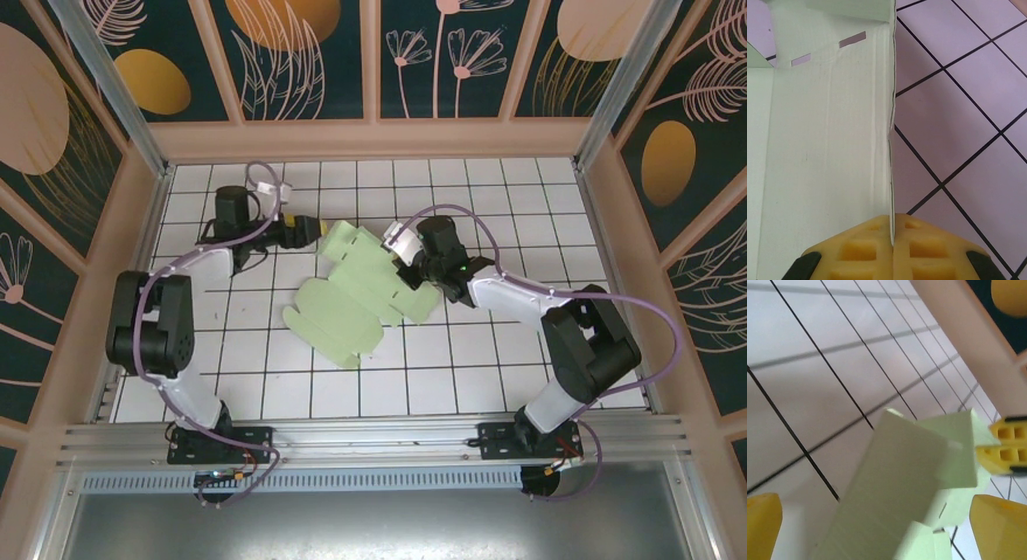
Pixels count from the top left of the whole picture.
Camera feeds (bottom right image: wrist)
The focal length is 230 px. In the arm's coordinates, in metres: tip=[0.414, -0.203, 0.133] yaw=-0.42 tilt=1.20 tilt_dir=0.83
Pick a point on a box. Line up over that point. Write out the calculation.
Box: at (908, 472)
Where the gripper would land: (771, 541)
Offset right in the picture ≈ 0.013 m
Offset up in the picture ≈ 0.015 m
Picture right, in the arm's axes = (cos(yaw), sin(yaw)) = (cos(-0.42), sin(-0.42)) = (0.913, -0.408)
Picture up, in the arm's axes = (-sin(yaw), cos(yaw)) = (0.408, 0.913)
Move = offset right · picture right + offset up · picture up = 0.013 · (0.913, -0.408) + 0.015 · (0.408, 0.913) = (0.018, 0.008) m
Target = tip + move = (0.414, -0.203) + (0.018, 0.008) = (0.432, -0.195) m
Distance to move = √(0.018² + 0.008²) = 0.01970 m
Lined up before moving (within 0.02 m)? 0.01970 < 0.02, so yes
